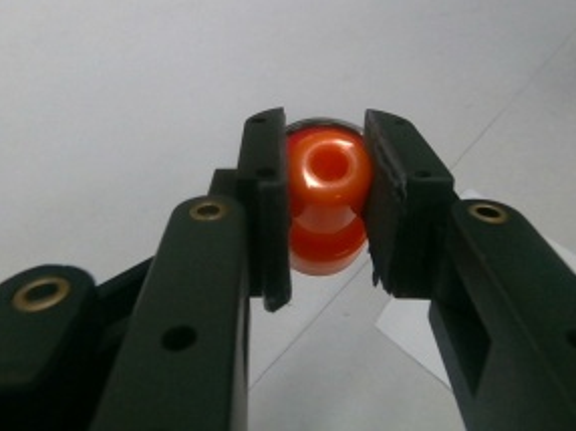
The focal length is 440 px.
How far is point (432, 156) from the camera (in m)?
0.089
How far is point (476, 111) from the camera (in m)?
0.277
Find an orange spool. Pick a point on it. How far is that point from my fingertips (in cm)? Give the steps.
Where the fingertips would meet: pixel (313, 170), depth ≈ 10.8 cm
Orange spool: pixel (327, 156), depth ≈ 10.3 cm
Forward = object depth − fingertip depth = 10.3 − 10.8 = -0.5 cm
Right of the fingertips ≈ 0.3 cm
Down from the fingertips ≈ -0.3 cm
Straight-line distance = √(forward² + right² + down²) = √((-0.5)² + 0.3² + (-0.3)²) = 0.7 cm
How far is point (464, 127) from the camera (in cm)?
26.7
